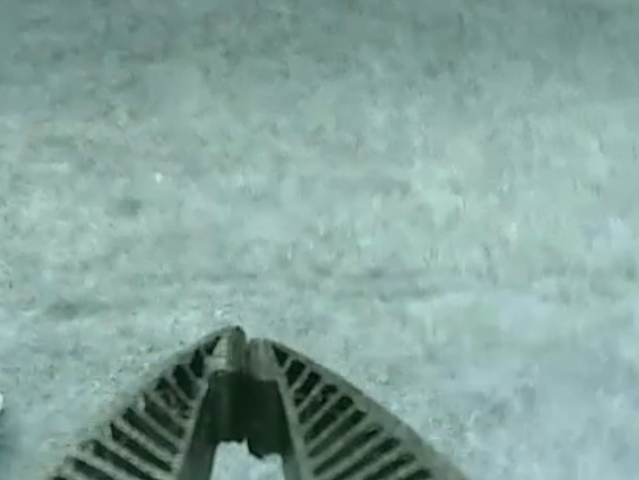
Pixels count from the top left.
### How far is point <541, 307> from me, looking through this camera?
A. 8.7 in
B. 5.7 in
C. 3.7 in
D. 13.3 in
A.

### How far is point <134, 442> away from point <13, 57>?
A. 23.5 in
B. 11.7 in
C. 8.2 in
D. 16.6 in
C.

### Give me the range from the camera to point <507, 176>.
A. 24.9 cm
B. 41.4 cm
A.

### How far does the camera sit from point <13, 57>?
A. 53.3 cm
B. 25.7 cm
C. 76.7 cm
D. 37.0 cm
B.

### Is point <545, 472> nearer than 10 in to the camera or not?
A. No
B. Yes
B.

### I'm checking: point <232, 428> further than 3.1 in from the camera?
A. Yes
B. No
A.

